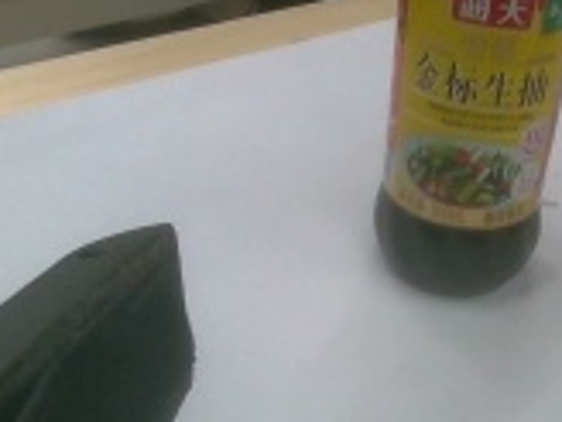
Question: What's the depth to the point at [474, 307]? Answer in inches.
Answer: 10.9in

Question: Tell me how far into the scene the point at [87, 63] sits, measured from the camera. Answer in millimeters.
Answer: 515mm

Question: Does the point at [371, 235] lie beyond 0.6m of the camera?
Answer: No

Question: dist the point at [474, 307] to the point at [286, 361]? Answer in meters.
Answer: 0.075m

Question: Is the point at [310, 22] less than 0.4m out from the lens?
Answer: No

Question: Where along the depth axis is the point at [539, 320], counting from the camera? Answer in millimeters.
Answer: 269mm

